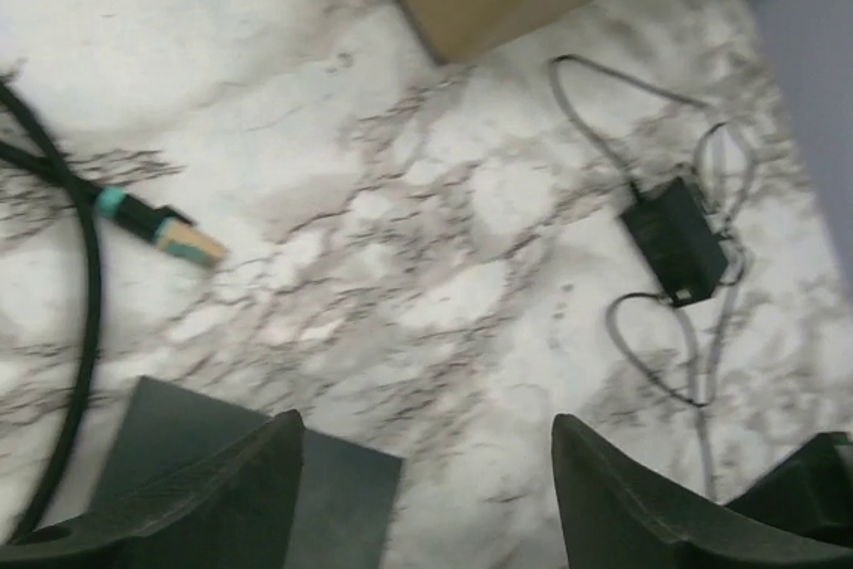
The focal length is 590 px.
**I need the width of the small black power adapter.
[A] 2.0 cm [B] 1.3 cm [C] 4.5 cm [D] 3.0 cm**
C

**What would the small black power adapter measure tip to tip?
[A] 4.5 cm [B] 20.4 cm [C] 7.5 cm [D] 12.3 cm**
C

